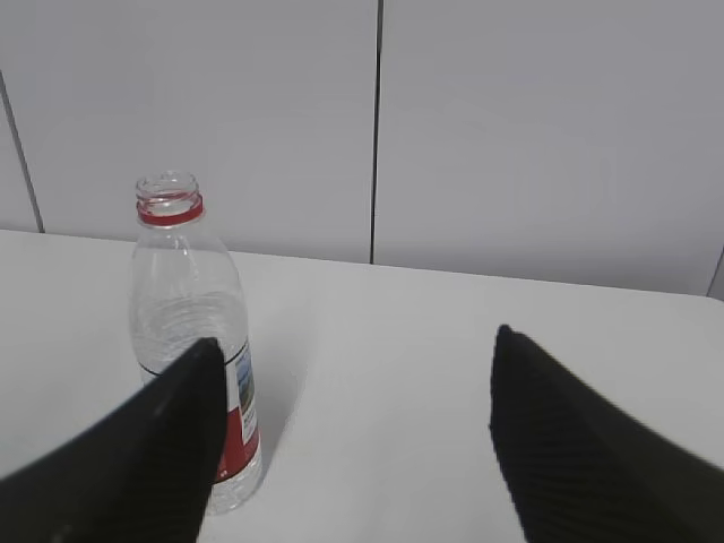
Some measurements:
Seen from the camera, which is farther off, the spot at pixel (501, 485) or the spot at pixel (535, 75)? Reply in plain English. Comparing the spot at pixel (535, 75) and the spot at pixel (501, 485), the more distant object is the spot at pixel (535, 75).
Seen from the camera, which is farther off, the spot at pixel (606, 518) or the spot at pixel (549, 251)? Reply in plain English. Comparing the spot at pixel (549, 251) and the spot at pixel (606, 518), the more distant object is the spot at pixel (549, 251).
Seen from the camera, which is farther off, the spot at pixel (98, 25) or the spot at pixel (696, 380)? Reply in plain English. Comparing the spot at pixel (696, 380) and the spot at pixel (98, 25), the more distant object is the spot at pixel (98, 25).
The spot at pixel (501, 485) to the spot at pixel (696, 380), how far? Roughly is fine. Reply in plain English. Straight-line distance, the spot at pixel (501, 485) to the spot at pixel (696, 380): 9 inches.
